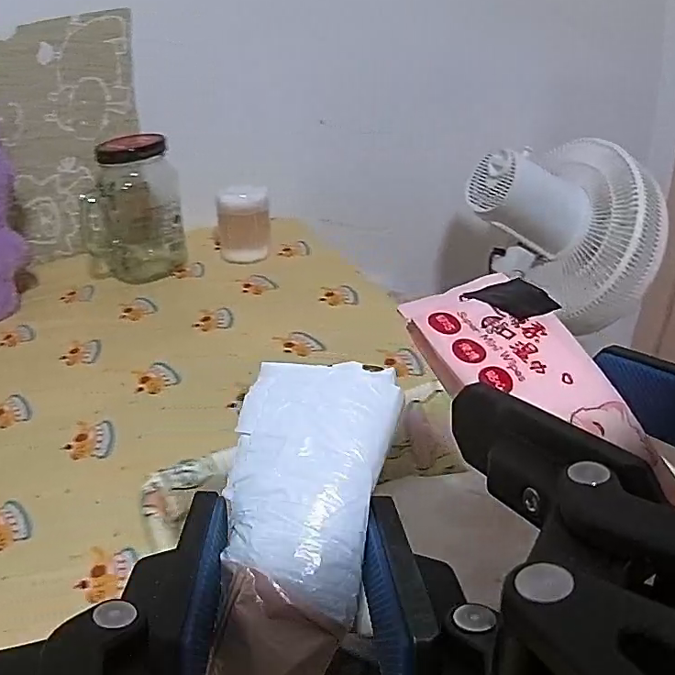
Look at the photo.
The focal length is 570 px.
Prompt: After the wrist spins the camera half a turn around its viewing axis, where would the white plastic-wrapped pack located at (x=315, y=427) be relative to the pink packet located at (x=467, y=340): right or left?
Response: right

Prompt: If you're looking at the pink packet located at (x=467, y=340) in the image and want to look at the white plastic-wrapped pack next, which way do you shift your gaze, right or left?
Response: left

